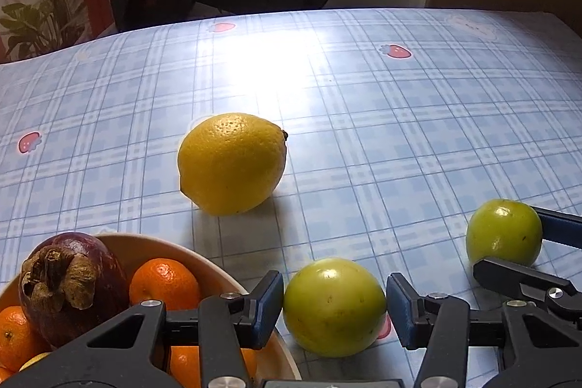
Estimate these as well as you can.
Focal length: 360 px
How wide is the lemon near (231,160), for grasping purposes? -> Probably around 58 millimeters.
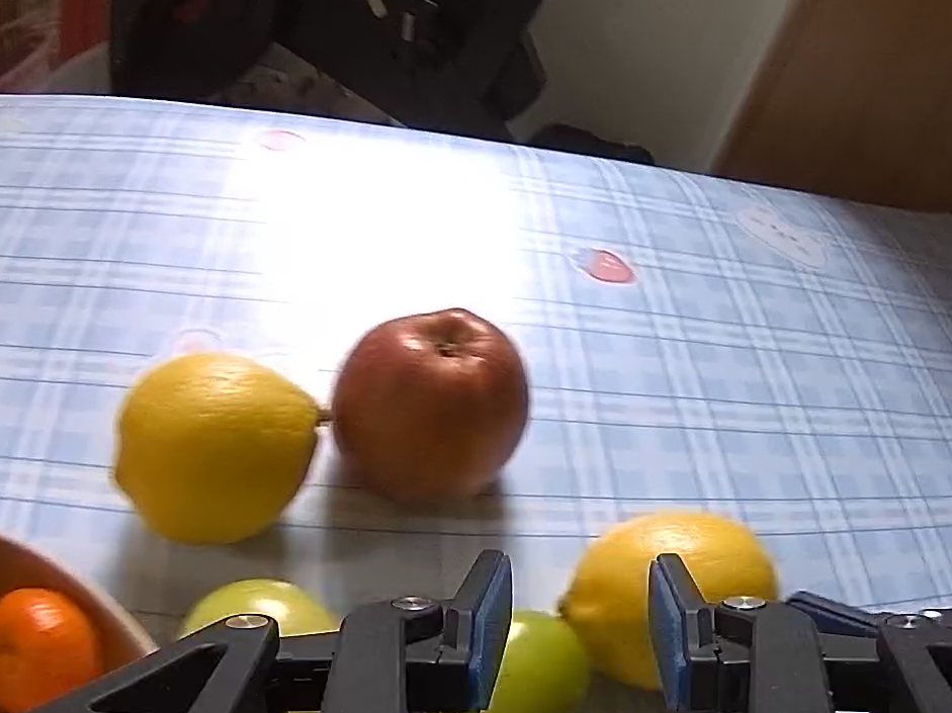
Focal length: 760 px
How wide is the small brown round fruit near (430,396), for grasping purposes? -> Probably around 60 millimeters.
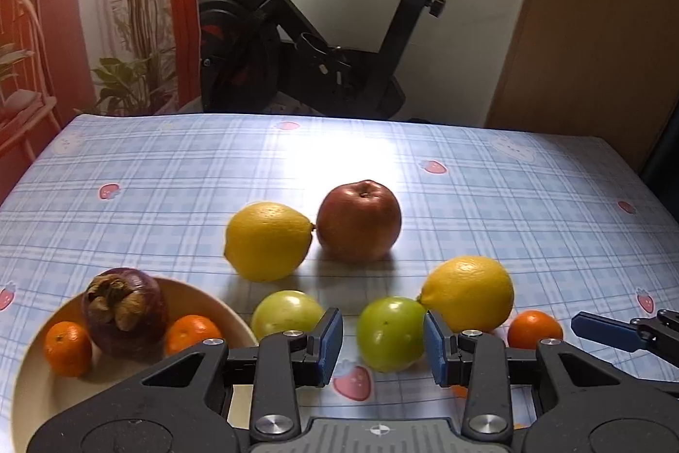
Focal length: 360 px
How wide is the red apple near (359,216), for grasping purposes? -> Probably around 63 millimeters.
